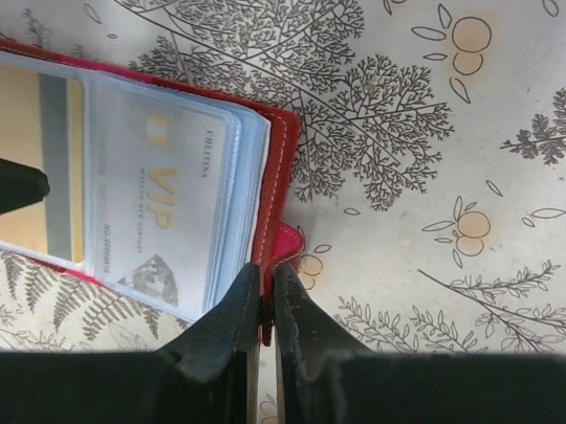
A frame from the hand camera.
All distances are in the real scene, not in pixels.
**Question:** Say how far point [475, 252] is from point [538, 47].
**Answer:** around 66 mm

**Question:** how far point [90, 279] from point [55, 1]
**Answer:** around 122 mm

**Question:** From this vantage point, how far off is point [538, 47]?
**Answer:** around 130 mm

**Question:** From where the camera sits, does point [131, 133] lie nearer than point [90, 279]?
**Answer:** yes

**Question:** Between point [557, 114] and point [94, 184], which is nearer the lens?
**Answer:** point [557, 114]

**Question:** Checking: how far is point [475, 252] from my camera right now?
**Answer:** around 156 mm

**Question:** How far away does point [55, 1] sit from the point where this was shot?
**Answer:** around 174 mm

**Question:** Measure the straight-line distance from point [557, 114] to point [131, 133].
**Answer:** around 143 mm

